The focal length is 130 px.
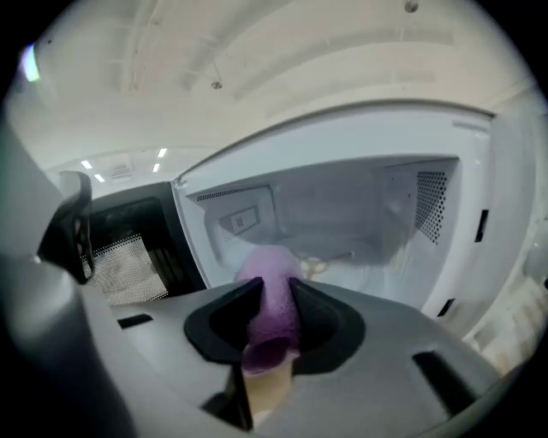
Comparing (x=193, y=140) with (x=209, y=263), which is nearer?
(x=209, y=263)

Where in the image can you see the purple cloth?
(270, 291)

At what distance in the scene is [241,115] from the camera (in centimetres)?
330.9

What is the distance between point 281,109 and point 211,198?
16.263 ft

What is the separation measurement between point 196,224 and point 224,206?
0.074 meters

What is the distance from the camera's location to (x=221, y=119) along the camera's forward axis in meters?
2.892

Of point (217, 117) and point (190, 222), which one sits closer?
point (190, 222)

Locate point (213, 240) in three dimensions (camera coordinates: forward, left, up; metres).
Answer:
(0.245, 0.125, -0.052)

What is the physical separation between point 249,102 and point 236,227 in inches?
175.47

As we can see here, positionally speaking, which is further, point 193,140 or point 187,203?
point 193,140

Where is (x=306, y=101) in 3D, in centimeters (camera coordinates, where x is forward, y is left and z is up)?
(329.0, -98.2, 366.6)

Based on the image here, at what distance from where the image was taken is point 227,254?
27.5cm

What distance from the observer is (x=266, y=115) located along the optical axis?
3.935 metres

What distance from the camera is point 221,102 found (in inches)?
108.05

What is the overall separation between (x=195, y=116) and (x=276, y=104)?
8.251 ft

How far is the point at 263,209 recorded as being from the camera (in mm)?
391

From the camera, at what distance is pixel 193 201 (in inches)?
7.94

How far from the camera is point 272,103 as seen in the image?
3.331 meters
